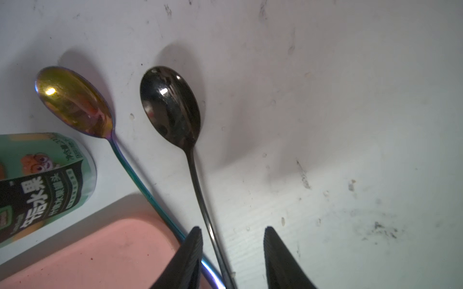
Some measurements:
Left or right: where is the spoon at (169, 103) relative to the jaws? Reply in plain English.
Horizontally, the spoon at (169, 103) is offset from the gripper to the left.
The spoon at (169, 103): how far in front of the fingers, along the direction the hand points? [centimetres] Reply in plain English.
The spoon at (169, 103) lies ahead of the gripper tips, along the gripper axis, by 3.9 cm.
